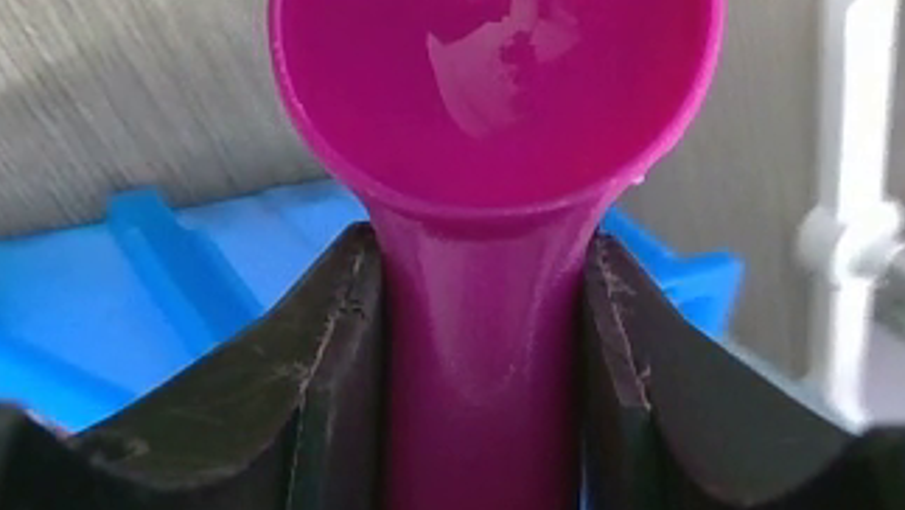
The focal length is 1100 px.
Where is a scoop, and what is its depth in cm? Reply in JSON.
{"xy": [494, 7], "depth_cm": 12.3}
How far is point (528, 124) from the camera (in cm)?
12.0
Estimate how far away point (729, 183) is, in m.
0.548
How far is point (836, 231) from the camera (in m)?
0.590
